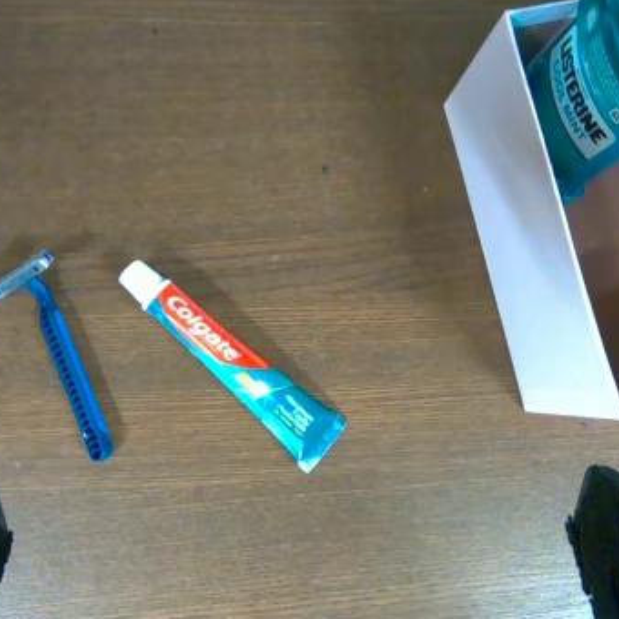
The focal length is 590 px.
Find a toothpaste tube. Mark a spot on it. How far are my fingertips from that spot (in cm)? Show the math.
Where the fingertips would meet: at (288, 502), depth ≈ 9.5 cm
Toothpaste tube: at (299, 419), depth ≈ 31.5 cm
Ahead = object depth - fingertip depth = 31.5 - 9.5 = 22.0 cm
Right of the fingertips ≈ 0.4 cm
Down from the fingertips ≈ 3.4 cm
Straight-line distance = sqrt(ahead^2 + right^2 + down^2) = sqrt(22.0^2 + 0.4^2 + 3.4^2) = 22.3 cm
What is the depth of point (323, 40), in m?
0.364
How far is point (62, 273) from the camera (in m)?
0.331
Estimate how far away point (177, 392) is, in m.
0.324
